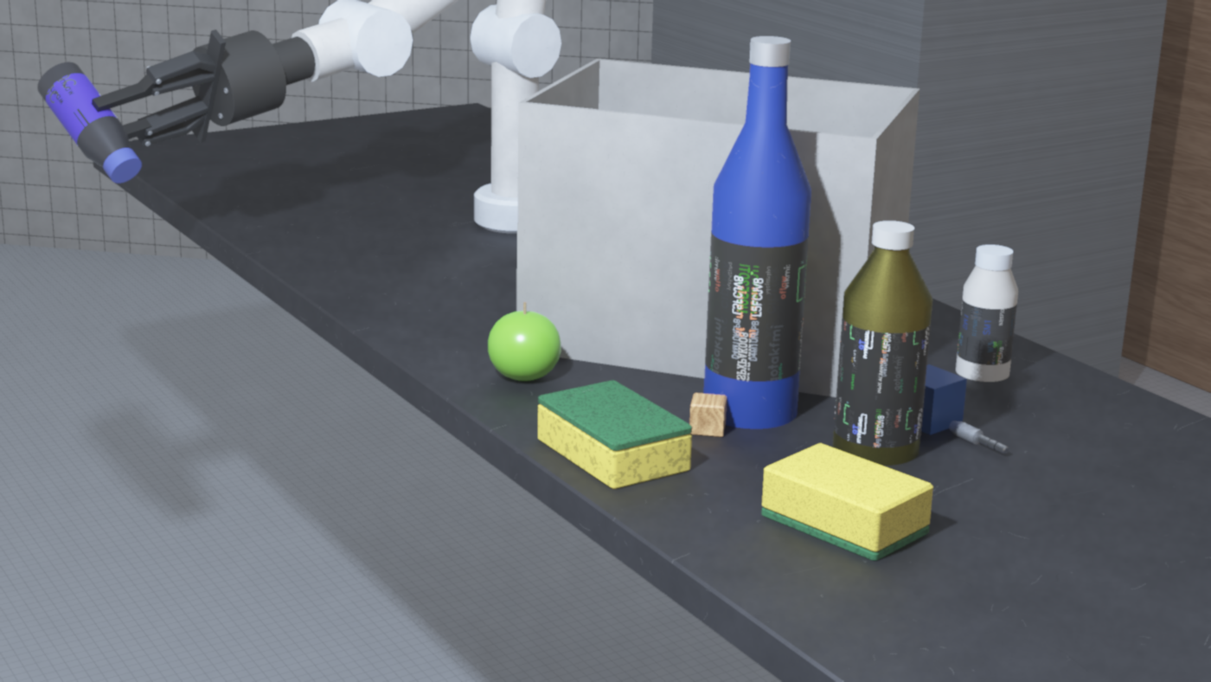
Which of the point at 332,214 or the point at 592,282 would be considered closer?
the point at 592,282

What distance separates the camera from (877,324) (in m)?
1.368

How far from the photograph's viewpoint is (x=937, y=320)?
5.648 feet

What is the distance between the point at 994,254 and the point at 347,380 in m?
2.046

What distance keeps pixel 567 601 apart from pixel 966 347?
118.4 cm

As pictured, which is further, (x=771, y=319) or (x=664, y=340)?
(x=664, y=340)

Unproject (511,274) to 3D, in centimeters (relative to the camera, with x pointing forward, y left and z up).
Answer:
(181.8, 9.2, 6.5)

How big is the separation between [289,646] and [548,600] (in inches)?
14.81

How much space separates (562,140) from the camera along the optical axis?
1540 millimetres

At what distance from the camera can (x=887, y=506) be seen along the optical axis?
49.17 inches

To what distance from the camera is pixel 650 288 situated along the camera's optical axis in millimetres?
1557

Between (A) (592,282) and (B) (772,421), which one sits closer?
(B) (772,421)

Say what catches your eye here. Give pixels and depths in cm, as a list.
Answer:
- plug (976,436): 144.5 cm

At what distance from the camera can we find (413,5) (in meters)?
1.807

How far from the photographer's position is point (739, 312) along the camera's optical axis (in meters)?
1.437

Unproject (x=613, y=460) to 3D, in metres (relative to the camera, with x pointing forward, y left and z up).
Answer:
(1.343, -0.006, -0.086)

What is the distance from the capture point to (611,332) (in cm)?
158.2

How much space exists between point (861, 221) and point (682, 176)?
15.1 centimetres
